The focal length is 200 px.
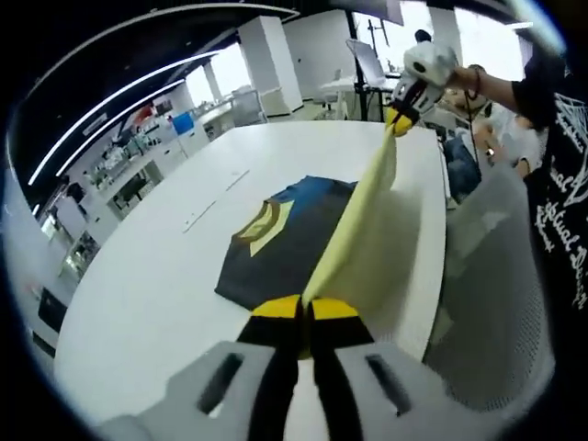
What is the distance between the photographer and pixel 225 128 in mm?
2936

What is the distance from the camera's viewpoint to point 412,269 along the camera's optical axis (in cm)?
26.2

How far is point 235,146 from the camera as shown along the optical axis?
0.86m

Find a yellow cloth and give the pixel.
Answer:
(367, 211)

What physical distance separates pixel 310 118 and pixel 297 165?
129.31 inches

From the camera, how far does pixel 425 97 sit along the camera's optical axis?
22.9cm

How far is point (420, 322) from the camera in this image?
0.20 metres

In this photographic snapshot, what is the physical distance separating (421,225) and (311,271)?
219 mm

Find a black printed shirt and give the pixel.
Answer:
(560,138)

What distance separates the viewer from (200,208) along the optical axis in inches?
20.98

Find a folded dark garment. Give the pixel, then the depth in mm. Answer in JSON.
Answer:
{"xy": [285, 239], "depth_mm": 362}

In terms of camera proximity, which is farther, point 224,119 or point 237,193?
point 224,119

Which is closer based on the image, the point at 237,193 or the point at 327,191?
the point at 327,191

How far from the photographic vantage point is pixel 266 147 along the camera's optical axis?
0.74 m

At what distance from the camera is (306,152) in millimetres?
615

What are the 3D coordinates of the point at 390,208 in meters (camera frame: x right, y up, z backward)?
(0.177, 0.016, -0.364)

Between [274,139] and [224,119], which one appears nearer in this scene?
[274,139]

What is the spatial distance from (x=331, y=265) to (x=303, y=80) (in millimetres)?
5596

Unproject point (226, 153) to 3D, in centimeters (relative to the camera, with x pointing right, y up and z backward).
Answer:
(-35.1, 28.7, -81.9)

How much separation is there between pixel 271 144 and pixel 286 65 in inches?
167.54

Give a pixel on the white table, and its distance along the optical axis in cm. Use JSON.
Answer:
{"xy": [156, 294], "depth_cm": 32.9}

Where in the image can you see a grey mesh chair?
(496,276)
